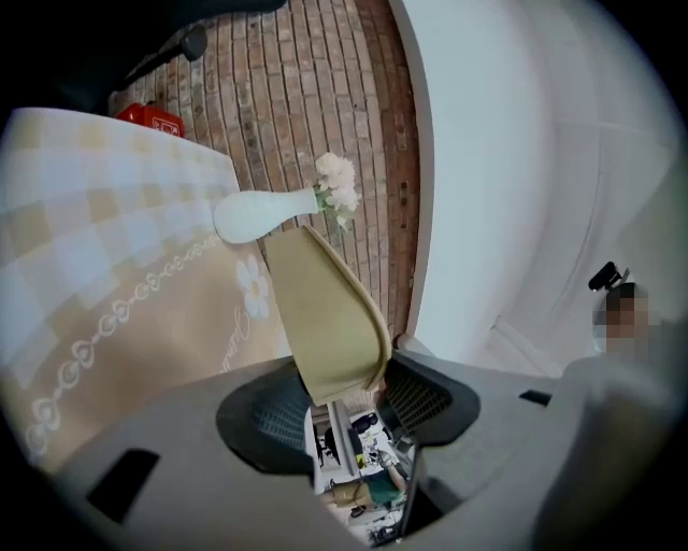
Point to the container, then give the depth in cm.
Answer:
(323,311), 9.0 cm

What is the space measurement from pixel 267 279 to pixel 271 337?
0.652ft

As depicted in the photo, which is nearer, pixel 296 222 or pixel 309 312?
pixel 309 312

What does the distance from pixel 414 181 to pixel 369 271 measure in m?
0.501

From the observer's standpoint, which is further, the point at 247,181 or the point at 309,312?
the point at 247,181

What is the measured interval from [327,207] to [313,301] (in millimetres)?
268

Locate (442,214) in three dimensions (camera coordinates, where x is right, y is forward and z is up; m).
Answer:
(0.431, 0.628, 0.261)

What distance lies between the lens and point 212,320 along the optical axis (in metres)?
0.204

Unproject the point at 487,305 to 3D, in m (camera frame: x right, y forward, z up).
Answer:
(1.329, 1.207, -0.289)

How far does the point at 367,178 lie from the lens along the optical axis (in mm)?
618

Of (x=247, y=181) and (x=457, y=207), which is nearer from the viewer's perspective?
(x=247, y=181)

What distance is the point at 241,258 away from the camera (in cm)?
35.9

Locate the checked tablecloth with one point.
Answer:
(97, 268)

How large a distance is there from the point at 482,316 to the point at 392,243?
135.2 cm

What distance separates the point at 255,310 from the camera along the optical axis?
368 mm

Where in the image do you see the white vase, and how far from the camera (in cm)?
(262,215), 28.5 cm

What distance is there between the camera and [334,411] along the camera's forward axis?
1073mm

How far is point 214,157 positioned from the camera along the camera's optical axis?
0.874 feet

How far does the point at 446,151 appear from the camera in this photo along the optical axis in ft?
1.604

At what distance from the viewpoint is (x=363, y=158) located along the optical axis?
57.6 centimetres
